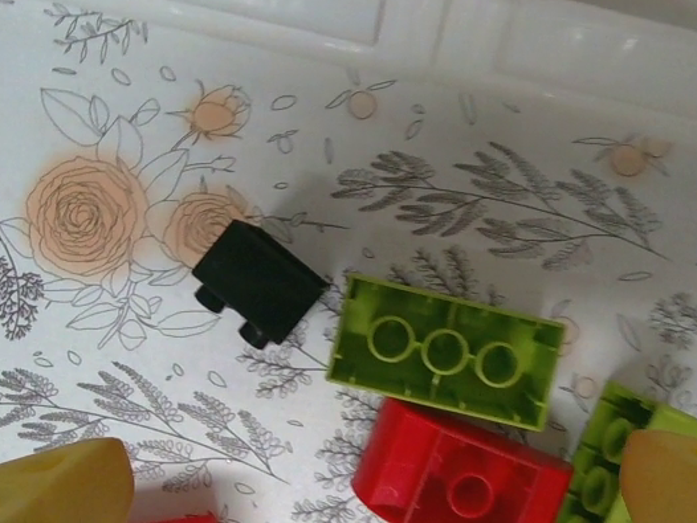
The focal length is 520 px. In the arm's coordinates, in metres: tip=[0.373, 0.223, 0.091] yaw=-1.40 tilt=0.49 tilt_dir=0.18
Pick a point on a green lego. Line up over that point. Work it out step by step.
Green lego: pixel (418, 346)
Going straight down, the gripper lands at: (376, 398)
Gap right in the image: about 0.012 m
Gap up in the image: about 0.013 m
Image right, in the arm's axes = (cos(yaw), sin(yaw)) = (cos(-1.40), sin(-1.40)) = (0.170, -0.985)
Image up, in the arm's axes = (-sin(yaw), cos(yaw)) = (0.985, 0.170)
Move = gap right * image right + gap up * image up = 0.012 * (0.170, -0.985) + 0.013 * (0.985, 0.170) = (0.015, -0.010) m
Goal = tip + move = (0.373, 0.223) + (0.015, -0.010) = (0.388, 0.213) m
Distance to move = sqrt(0.015^2 + (-0.010)^2) = 0.018 m
Lined up already (within 0.02 m)? 0.018 < 0.02, so yes
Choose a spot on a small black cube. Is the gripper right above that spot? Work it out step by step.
Small black cube: pixel (248, 273)
Going straight down, the gripper lands at: (376, 398)
Gap right in the image: about -0.034 m
Gap up in the image: about 0.035 m
Image right, in the arm's axes = (cos(yaw), sin(yaw)) = (cos(-1.40), sin(-1.40)) = (0.170, -0.985)
Image up, in the arm's axes = (-sin(yaw), cos(yaw)) = (0.985, 0.170)
Move = gap right * image right + gap up * image up = -0.034 * (0.170, -0.985) + 0.035 * (0.985, 0.170) = (0.029, 0.039) m
Goal = tip + move = (0.373, 0.223) + (0.029, 0.039) = (0.402, 0.262) m
Distance to move = sqrt(0.029^2 + 0.039^2) = 0.049 m
Lined up (within 0.02 m)? 0.049 >= 0.02, so no
